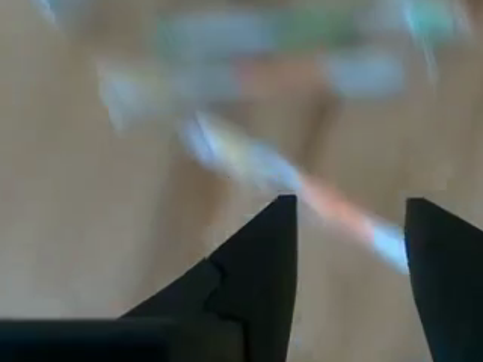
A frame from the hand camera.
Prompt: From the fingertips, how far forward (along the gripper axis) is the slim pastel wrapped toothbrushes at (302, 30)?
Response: ~8 in

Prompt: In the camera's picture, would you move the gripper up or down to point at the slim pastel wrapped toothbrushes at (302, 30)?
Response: up

